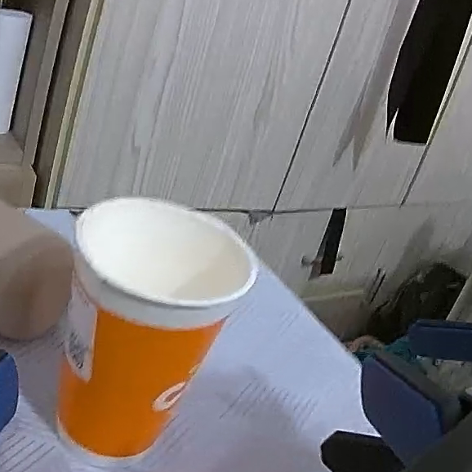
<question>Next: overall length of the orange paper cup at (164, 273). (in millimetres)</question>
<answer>135</answer>
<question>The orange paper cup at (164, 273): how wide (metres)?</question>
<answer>0.069</answer>
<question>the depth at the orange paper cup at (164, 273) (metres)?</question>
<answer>0.320</answer>
